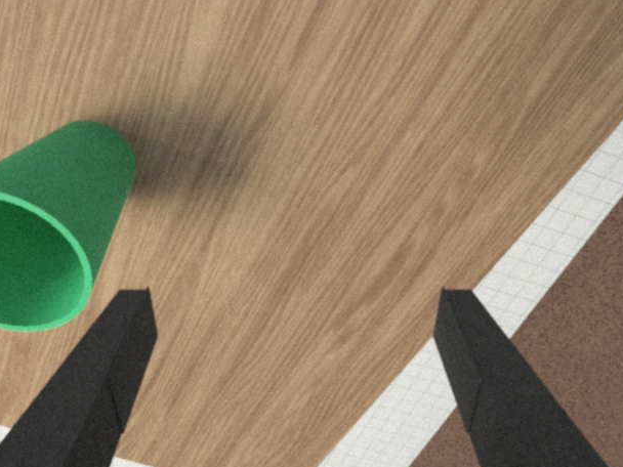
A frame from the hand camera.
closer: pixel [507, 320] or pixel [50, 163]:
Pixel [50, 163].
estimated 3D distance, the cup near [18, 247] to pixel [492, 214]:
279 mm.
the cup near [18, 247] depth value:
251 mm.
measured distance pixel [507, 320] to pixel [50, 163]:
321 mm.
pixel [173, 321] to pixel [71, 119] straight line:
162 mm.
